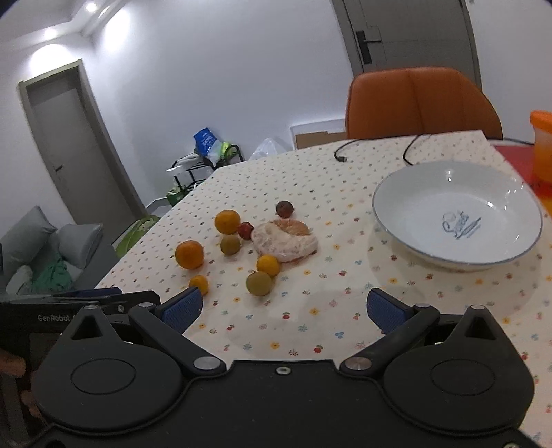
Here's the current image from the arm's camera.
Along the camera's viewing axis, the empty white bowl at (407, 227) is 0.272 m out.
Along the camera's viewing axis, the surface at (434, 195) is 0.300 m out.
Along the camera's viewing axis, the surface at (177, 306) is 0.103 m out.
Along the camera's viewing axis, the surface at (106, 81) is 1.915 m out.
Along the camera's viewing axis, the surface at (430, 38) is 1.078 m out.
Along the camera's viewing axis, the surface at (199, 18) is 1.392 m out.
